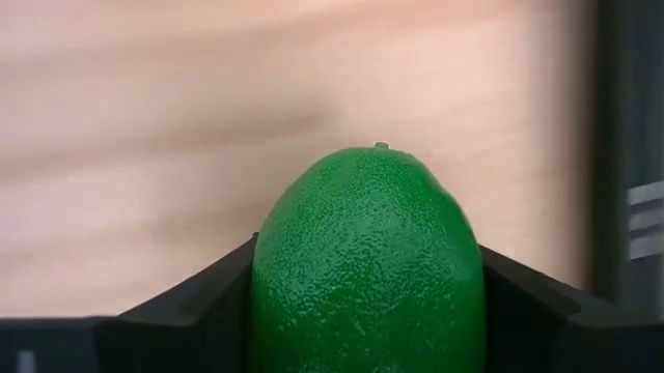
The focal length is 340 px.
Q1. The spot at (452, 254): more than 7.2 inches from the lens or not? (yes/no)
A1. No

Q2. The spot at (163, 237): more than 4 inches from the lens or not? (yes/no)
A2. Yes

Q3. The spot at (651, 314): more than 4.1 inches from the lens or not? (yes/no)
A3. Yes

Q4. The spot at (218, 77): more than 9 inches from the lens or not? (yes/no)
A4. No

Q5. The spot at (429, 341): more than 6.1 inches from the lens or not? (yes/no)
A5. No

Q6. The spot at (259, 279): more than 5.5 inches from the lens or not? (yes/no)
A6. No

